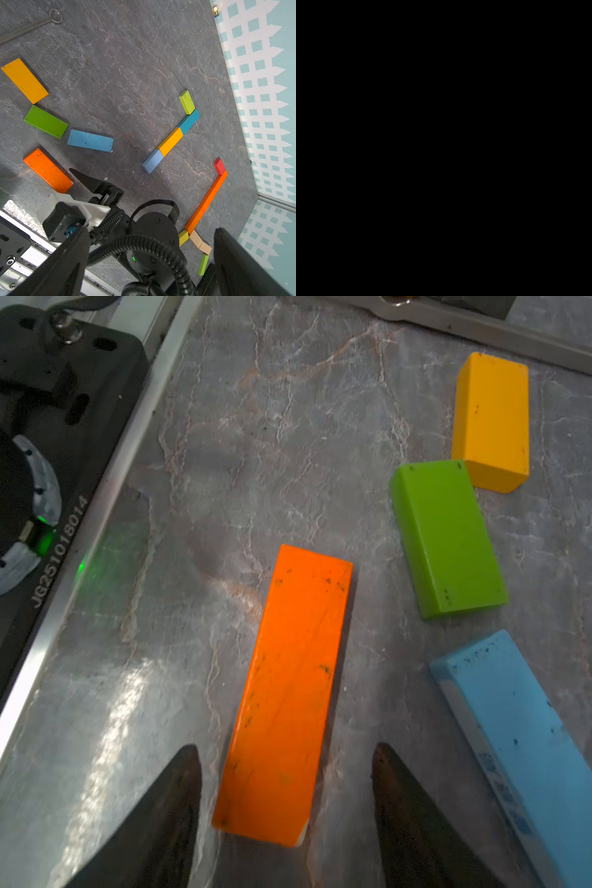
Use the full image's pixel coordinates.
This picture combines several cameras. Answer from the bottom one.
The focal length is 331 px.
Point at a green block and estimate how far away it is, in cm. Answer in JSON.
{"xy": [447, 536], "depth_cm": 13.2}
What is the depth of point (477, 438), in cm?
14.6
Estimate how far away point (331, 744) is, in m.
0.122
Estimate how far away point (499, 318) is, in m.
0.178
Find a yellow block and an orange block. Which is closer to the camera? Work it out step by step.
Yellow block: pixel (492, 414), depth ≈ 15.1 cm
Orange block: pixel (297, 686), depth ≈ 11.3 cm
Comparison: 11.3 < 15.1
Closer to the camera: orange block
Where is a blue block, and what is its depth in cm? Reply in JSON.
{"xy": [539, 757], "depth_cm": 11.2}
